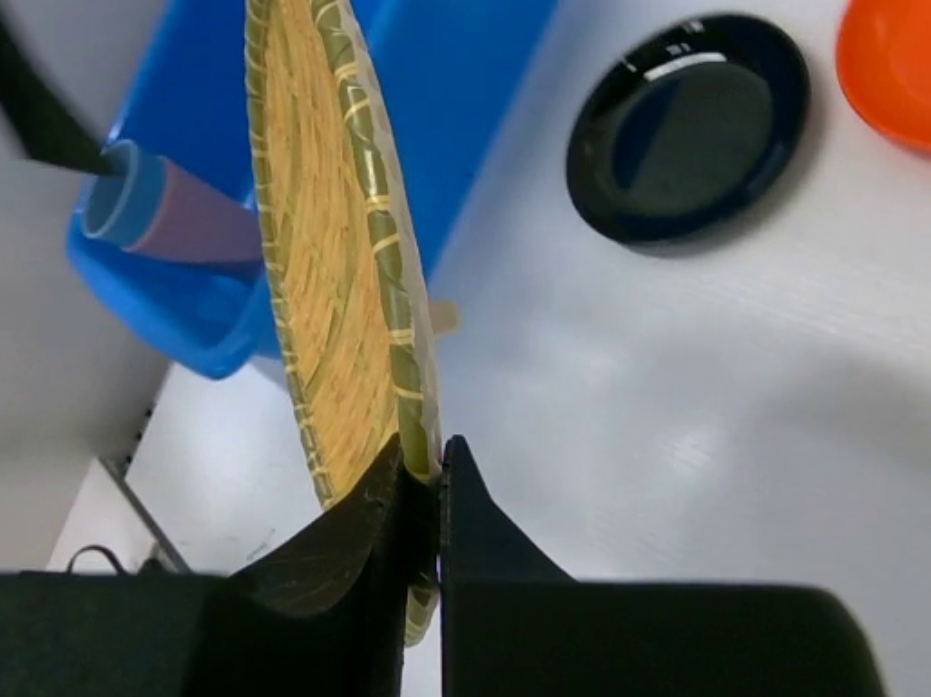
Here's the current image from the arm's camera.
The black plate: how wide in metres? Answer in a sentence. The span of the black plate from edge to edge is 0.147 m.
